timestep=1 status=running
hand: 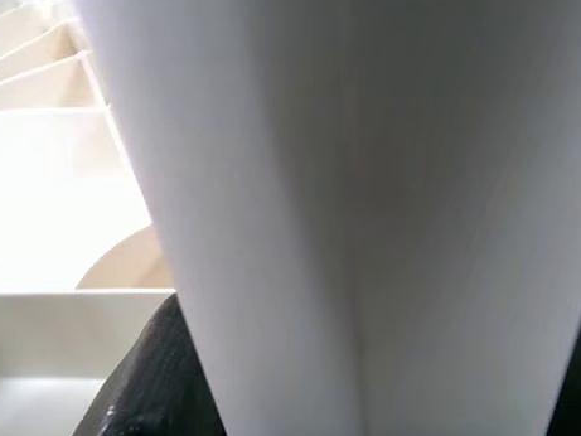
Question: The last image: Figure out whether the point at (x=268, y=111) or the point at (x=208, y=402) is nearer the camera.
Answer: The point at (x=268, y=111).

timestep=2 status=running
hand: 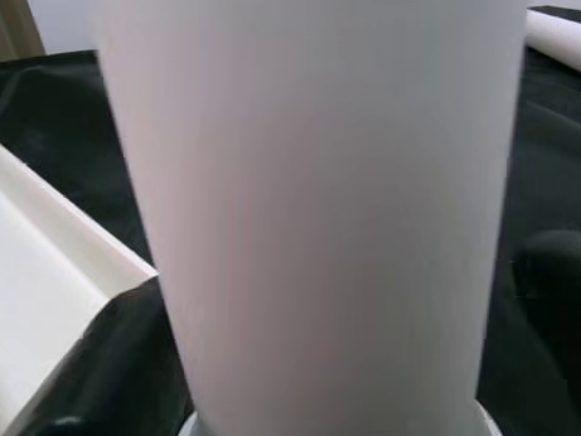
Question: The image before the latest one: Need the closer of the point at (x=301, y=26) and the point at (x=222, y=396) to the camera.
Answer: The point at (x=301, y=26).

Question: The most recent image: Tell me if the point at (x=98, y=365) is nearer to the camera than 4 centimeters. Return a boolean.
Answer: False

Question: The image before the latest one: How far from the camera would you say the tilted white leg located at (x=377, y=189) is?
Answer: 4.2 centimeters.

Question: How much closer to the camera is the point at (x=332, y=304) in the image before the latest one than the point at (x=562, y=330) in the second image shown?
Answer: 2.7 centimeters.

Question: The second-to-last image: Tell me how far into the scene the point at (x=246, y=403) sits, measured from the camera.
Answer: 5.6 centimeters.

